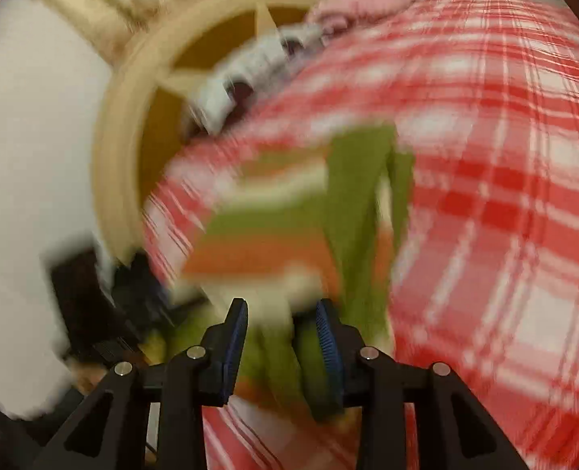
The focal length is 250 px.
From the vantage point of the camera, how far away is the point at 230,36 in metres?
0.779

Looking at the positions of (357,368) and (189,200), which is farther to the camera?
(189,200)

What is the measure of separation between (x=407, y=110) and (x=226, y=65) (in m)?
0.669

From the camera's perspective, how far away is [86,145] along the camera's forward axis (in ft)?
2.165

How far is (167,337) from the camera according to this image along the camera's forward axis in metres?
0.175

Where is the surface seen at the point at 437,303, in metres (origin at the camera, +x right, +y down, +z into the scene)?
(0.098, 0.045, 0.138)

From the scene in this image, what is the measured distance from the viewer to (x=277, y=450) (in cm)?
14.1

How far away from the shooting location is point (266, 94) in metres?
0.639

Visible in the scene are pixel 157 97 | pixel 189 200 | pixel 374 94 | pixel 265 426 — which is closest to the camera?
pixel 265 426

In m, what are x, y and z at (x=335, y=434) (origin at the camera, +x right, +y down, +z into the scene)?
(0.032, 0.134, 0.124)

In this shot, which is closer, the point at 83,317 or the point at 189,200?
the point at 83,317

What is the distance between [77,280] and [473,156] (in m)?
0.369

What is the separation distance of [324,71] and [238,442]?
28.90 inches

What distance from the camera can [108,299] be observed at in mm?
192

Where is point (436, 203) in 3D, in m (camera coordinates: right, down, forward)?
(0.122, -0.027, 0.177)

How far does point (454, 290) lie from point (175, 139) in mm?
959

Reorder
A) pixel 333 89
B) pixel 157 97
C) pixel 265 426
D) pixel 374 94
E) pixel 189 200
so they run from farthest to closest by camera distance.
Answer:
pixel 157 97 → pixel 189 200 → pixel 333 89 → pixel 374 94 → pixel 265 426

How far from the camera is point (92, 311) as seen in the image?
158 millimetres

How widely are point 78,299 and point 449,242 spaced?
0.973ft

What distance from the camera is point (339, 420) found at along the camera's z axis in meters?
0.127

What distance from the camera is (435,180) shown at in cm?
18.8

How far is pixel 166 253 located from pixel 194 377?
0.508 metres

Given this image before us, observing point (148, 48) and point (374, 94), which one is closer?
point (374, 94)
